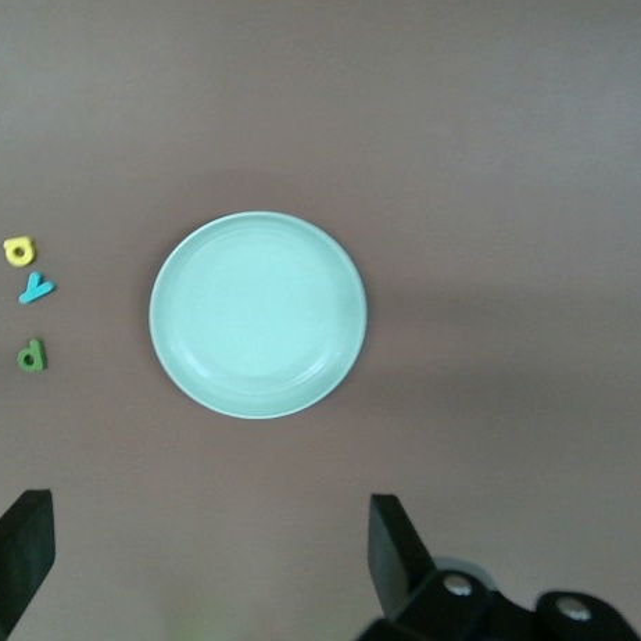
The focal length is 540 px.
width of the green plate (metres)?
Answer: about 0.200 meters
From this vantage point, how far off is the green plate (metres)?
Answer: about 0.515 meters
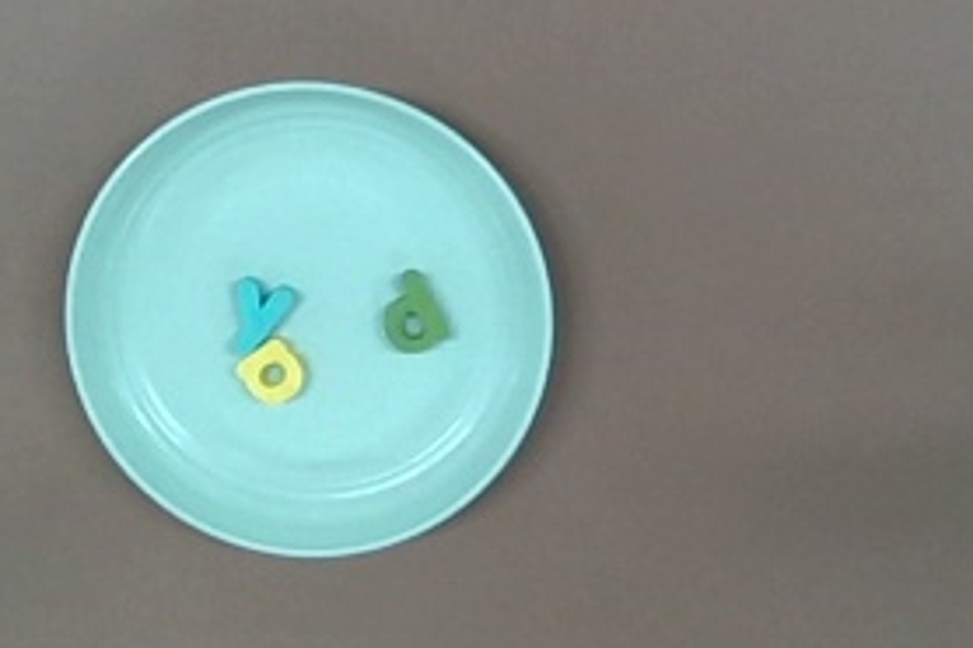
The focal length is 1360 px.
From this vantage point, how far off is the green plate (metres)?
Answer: about 0.580 meters
